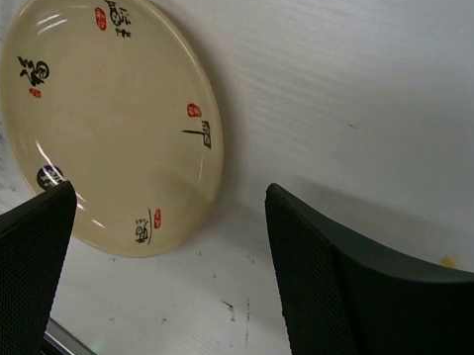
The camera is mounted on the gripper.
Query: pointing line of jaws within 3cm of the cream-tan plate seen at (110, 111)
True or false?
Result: False.
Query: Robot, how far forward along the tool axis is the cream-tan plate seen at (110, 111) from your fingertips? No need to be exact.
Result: Approx. 7cm.
